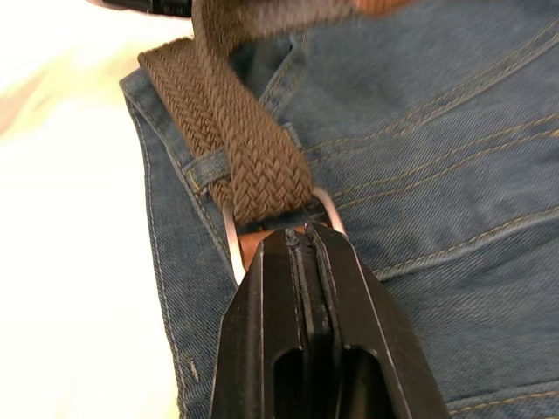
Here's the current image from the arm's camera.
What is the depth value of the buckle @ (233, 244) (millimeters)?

That's 95 mm.

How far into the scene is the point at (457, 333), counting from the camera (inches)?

Roughly 3.8 in from the viewpoint.

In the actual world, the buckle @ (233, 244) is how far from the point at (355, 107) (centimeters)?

9.4 cm

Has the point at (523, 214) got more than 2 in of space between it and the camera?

yes

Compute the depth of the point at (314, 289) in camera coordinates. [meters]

0.066 m or so.

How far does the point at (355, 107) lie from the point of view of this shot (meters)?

The depth is 0.154 m.

